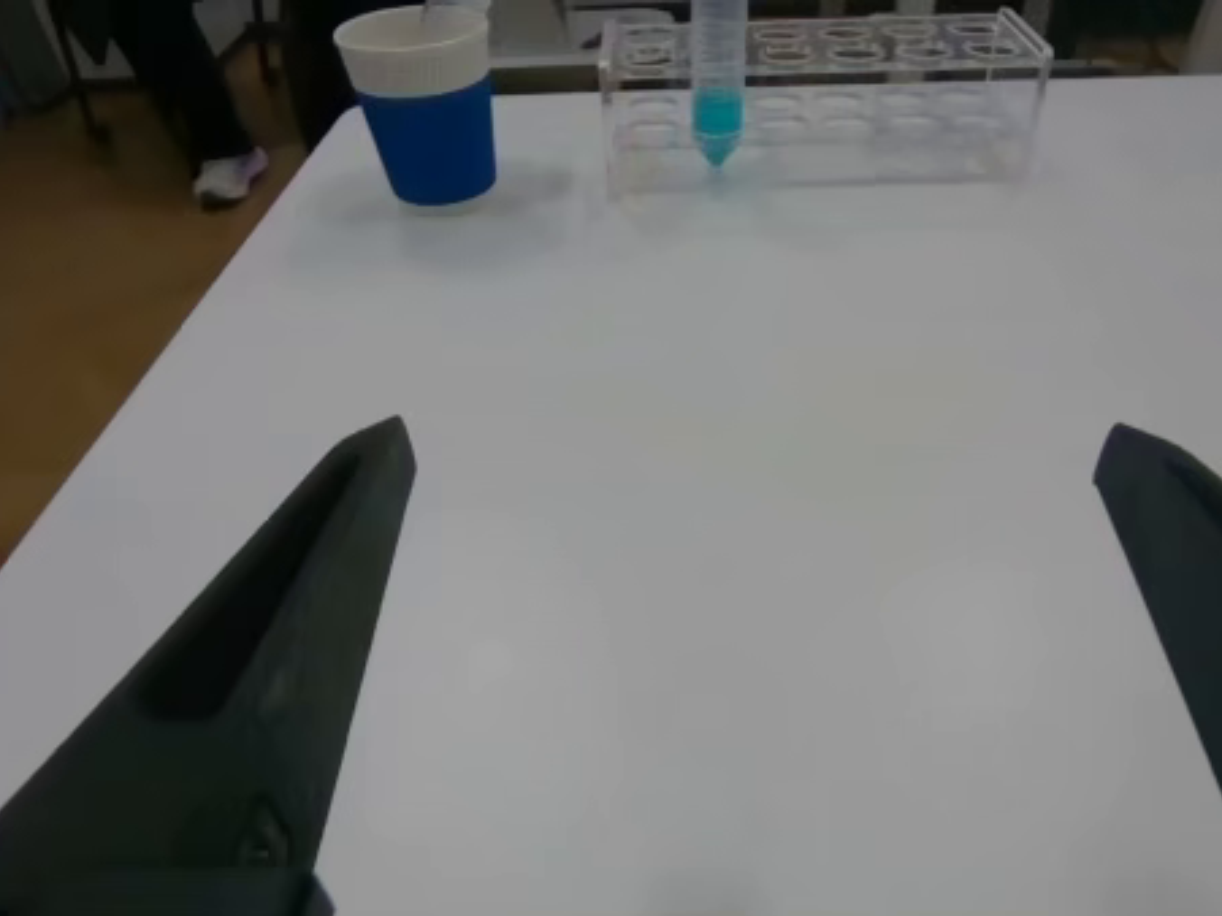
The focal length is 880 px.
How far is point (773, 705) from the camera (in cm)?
25.9
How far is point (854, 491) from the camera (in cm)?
32.3
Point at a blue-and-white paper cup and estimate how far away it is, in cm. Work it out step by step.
Pixel: (415, 55)
Edge pixels: (363, 110), (490, 102)
Size in pixels = sqrt((490 - 363)^2 + (110 - 102)^2) = 127 px
Physical size ≈ 6.5 cm
Distance from the camera = focal length * physical size / size in pixels = 880 * 6.5 / 127 = 45.0 cm
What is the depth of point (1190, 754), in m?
0.244
